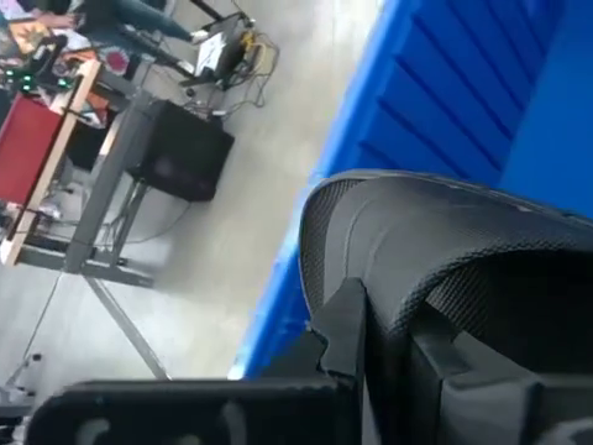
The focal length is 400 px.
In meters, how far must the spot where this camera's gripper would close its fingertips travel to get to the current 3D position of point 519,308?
0.051

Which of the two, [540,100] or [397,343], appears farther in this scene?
[540,100]

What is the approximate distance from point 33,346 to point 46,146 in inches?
113.31

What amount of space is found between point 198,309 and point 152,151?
91.7 cm

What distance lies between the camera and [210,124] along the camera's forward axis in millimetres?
2473

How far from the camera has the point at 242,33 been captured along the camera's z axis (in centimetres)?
279.5

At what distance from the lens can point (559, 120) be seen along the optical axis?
34.8cm

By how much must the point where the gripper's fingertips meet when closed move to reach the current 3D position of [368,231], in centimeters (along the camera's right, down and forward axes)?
(0.1, -1.7, 0.7)

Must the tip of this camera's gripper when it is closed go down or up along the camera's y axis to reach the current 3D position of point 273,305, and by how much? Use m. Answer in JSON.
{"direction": "down", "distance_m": 0.033}

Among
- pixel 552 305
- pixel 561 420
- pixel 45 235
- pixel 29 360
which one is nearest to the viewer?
pixel 561 420

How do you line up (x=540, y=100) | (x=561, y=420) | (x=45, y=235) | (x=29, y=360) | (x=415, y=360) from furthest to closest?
(x=29, y=360) → (x=45, y=235) → (x=540, y=100) → (x=415, y=360) → (x=561, y=420)

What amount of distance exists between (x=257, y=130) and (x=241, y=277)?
0.895m

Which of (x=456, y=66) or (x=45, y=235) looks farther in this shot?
(x=45, y=235)

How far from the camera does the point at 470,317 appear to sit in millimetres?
123

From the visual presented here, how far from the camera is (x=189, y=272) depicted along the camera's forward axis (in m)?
2.501

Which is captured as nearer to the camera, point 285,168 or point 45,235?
point 285,168

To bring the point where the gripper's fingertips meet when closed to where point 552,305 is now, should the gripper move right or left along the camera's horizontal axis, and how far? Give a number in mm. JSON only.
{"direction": "right", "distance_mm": 59}

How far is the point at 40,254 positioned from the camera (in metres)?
2.442

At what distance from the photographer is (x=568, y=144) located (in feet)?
1.101

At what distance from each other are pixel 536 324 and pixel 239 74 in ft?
9.569

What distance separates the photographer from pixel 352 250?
0.395ft

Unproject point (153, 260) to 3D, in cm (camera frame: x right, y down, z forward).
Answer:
(-99.2, 26.5, 290.4)

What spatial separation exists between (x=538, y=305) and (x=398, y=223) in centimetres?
5.7

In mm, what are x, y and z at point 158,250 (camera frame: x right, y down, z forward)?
(-953, 195, 2888)

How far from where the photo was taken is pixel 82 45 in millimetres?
2690

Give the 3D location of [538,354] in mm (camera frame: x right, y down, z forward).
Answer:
(75, 41, 117)

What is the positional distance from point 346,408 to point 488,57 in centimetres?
35.9
